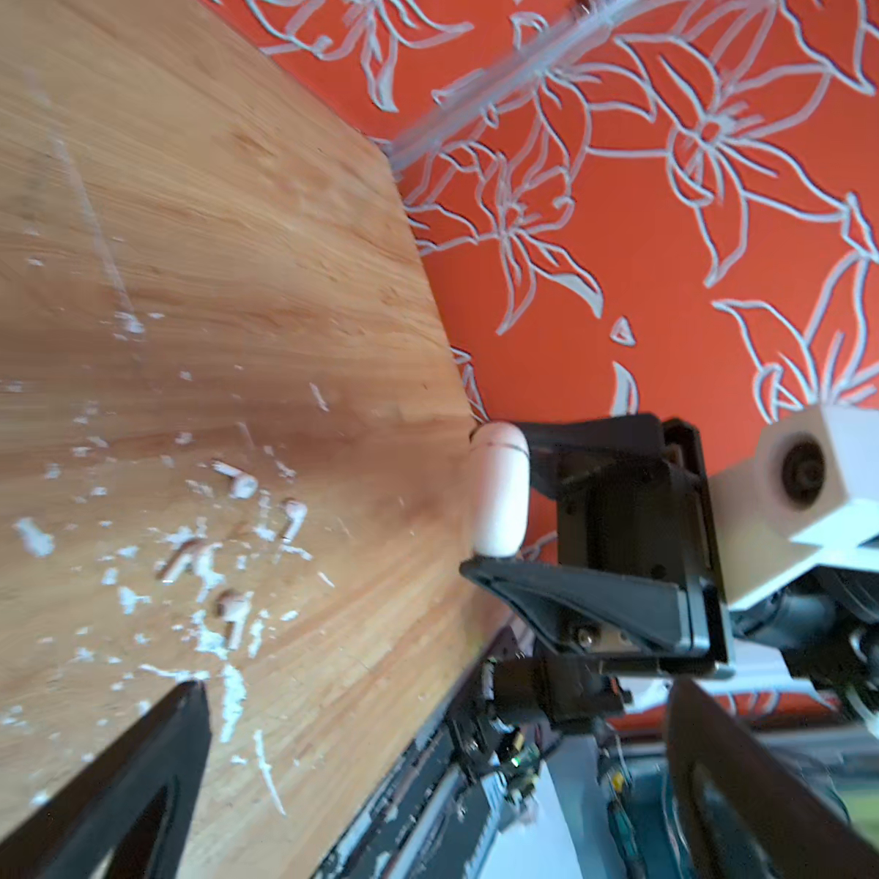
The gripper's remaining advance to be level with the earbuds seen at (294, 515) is 25 cm.
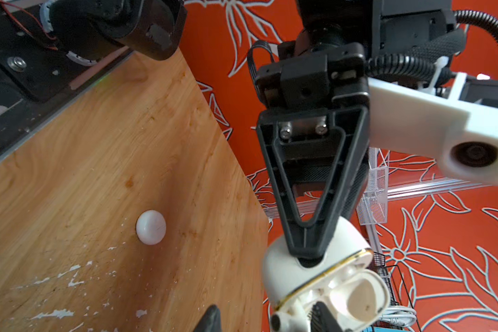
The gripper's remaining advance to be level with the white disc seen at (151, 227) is 22 cm.
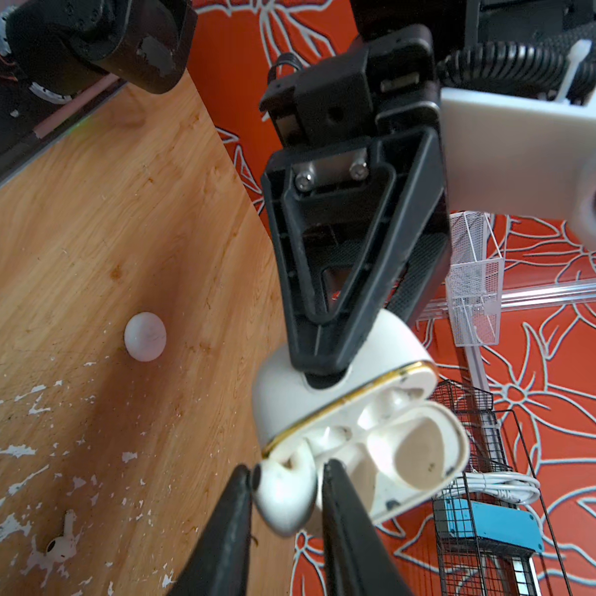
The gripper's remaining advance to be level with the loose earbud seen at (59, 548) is 9 cm.
